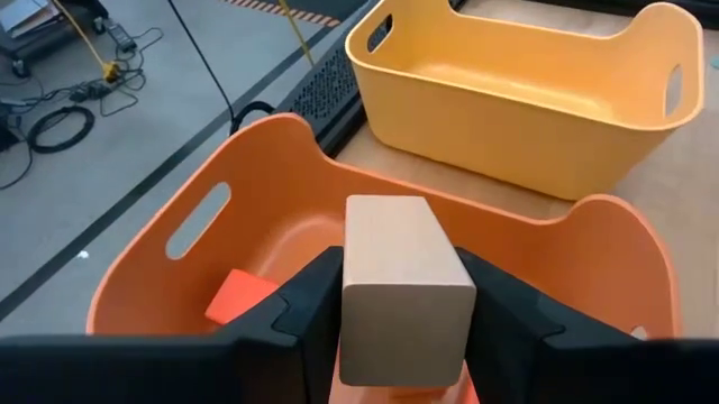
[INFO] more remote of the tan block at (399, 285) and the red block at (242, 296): the red block
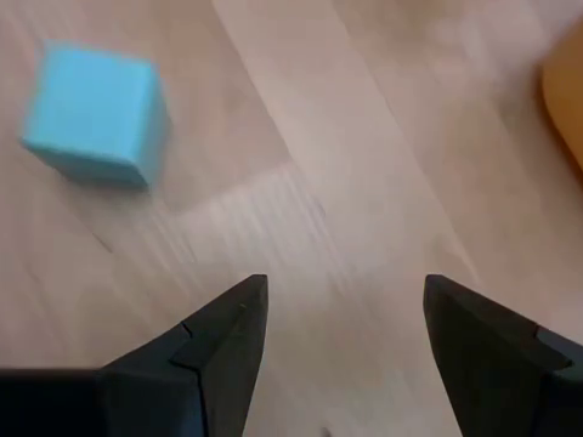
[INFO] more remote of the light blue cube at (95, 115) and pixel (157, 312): pixel (157, 312)
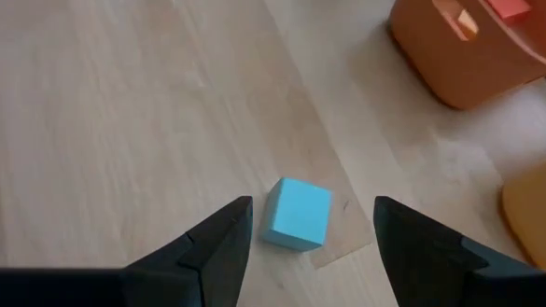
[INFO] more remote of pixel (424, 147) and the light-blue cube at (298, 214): pixel (424, 147)
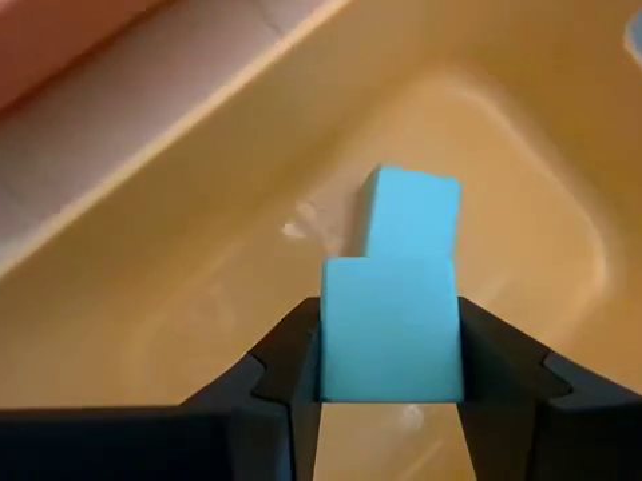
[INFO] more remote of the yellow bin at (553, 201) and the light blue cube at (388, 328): the yellow bin
